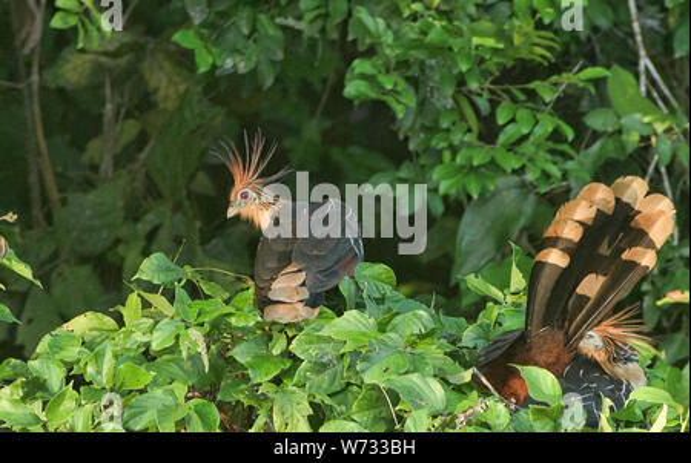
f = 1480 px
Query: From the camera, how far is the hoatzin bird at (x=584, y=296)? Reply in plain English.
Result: About 6.0 ft.
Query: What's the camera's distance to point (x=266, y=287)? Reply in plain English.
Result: The camera is 6.2 ft from point (x=266, y=287).
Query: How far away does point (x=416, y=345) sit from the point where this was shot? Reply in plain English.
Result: Point (x=416, y=345) sits about 5.9 ft away.
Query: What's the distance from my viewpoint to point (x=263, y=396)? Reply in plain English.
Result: Roughly 6.0 ft from the viewpoint.
